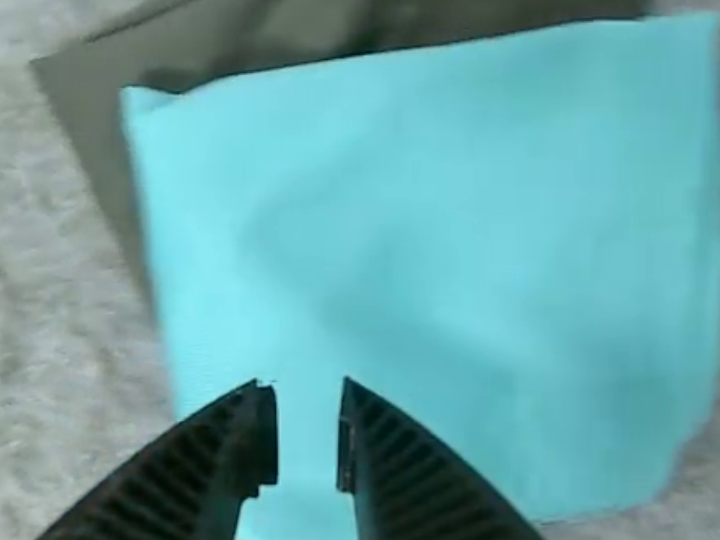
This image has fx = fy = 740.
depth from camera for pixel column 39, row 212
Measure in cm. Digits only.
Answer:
25.2
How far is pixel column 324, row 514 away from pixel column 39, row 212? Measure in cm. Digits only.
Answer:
14.1
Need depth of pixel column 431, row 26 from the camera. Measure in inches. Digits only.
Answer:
9.0
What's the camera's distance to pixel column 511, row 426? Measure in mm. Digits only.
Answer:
222
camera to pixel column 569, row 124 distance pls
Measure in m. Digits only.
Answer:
0.210
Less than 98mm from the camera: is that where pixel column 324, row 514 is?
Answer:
No
